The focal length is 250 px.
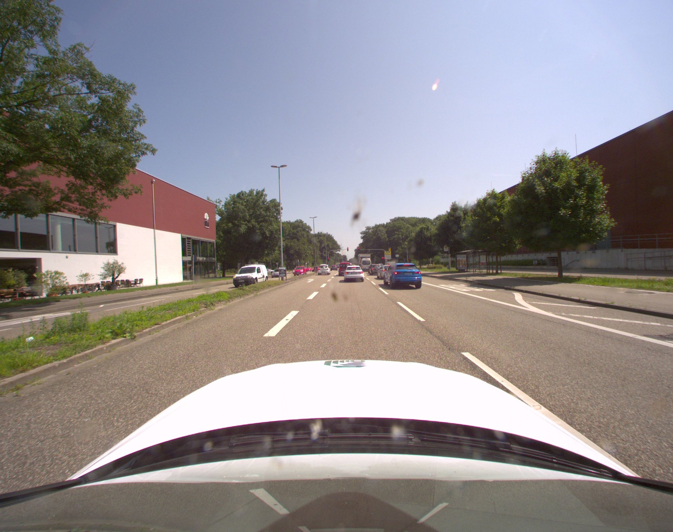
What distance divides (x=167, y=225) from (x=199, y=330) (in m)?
37.4

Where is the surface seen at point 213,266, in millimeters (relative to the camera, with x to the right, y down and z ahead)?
(-29133, 478, 57504)

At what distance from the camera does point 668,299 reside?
821 cm

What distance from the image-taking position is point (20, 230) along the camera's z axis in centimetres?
1969

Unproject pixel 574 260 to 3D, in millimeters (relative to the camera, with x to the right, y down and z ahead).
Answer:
(24547, -427, 26488)

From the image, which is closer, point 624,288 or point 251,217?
point 624,288

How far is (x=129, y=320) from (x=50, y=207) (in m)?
16.5

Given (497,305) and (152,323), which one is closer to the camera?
(152,323)

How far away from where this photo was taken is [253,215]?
46.6m

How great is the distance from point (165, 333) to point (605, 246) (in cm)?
3614

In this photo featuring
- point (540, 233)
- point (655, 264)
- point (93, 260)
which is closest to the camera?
point (540, 233)

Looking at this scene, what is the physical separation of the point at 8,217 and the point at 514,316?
24521 mm

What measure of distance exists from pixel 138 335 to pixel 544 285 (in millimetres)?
17747

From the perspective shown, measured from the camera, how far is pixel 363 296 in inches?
482

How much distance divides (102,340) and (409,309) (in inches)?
302

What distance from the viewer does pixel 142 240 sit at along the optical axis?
103ft

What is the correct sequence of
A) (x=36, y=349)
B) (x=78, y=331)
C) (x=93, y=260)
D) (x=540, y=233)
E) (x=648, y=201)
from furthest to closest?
(x=93, y=260) → (x=648, y=201) → (x=540, y=233) → (x=78, y=331) → (x=36, y=349)

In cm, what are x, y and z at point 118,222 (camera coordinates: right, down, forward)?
(-2496, -461, 2817)

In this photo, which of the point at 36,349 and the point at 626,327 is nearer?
the point at 36,349

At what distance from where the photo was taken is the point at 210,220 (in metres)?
47.3

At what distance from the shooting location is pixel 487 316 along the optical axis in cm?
713

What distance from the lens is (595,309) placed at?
8044 millimetres

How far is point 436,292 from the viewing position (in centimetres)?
1355
